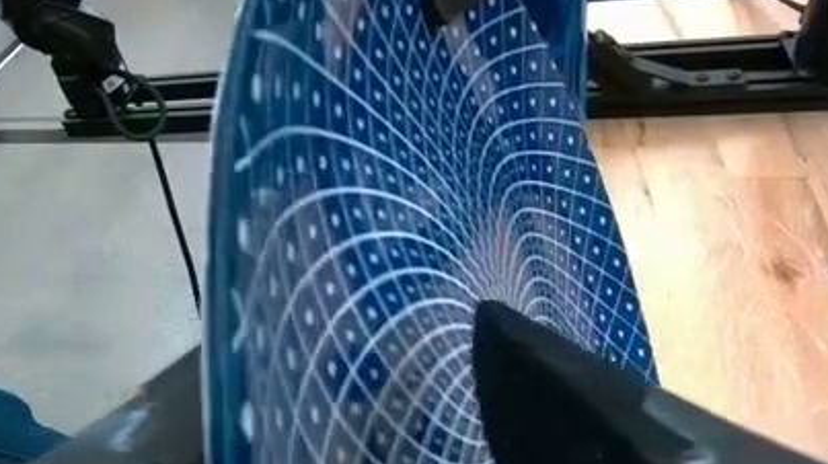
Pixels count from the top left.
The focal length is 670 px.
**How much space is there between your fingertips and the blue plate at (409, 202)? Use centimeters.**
Roughly 3.3cm.

